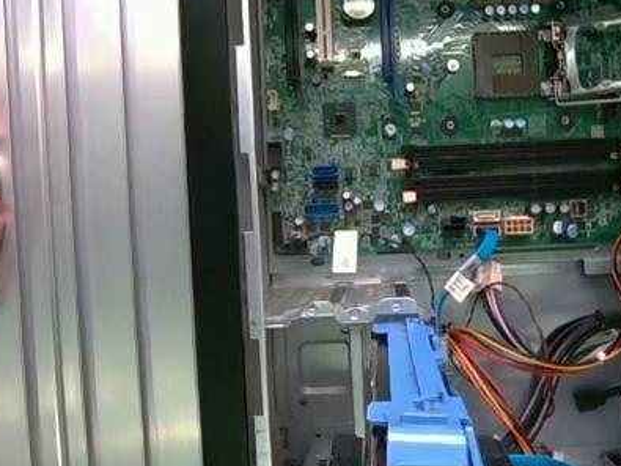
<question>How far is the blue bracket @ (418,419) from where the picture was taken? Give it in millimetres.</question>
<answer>137</answer>
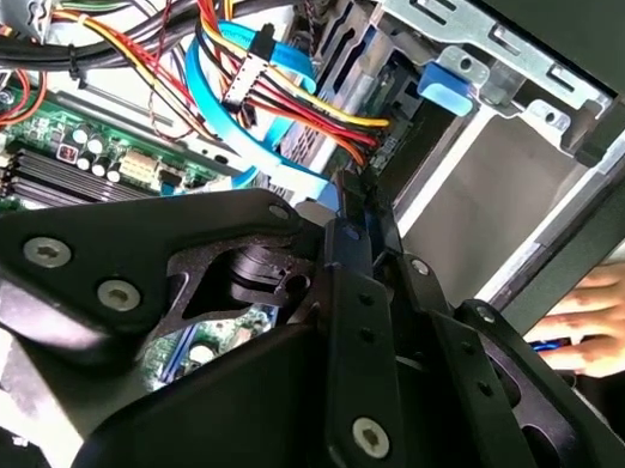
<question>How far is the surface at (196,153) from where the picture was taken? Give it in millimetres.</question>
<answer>310</answer>
